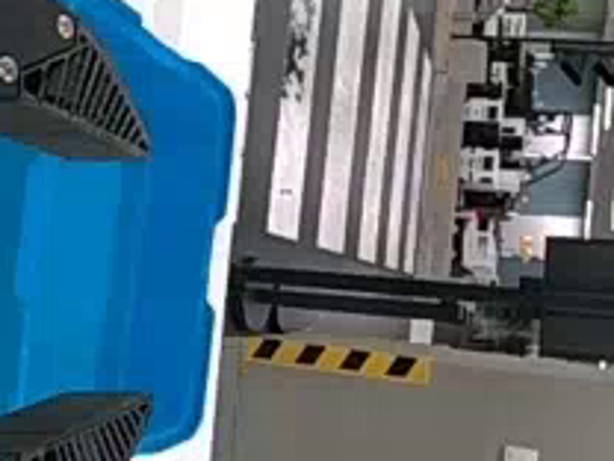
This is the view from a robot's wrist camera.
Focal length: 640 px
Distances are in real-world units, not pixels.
distance from the spot at x=568, y=311 to the spot at x=503, y=341 - 7.10 meters
the spot at x=417, y=456 camera range - 2.41 meters
estimated 3D distance, the spot at x=19, y=282 to the spot at x=583, y=353 - 1.64 meters
depth to the spot at x=444, y=54 - 6.96 meters
the spot at x=532, y=291 z distance from camera - 1.66 meters
